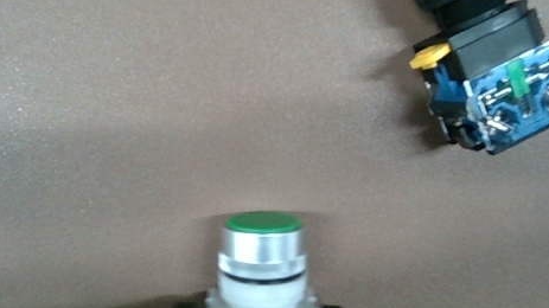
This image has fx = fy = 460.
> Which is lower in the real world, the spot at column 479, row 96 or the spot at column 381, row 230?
The spot at column 381, row 230
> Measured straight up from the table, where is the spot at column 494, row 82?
1.1 inches
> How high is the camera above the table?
6.2 inches
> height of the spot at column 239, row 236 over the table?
1.0 inches
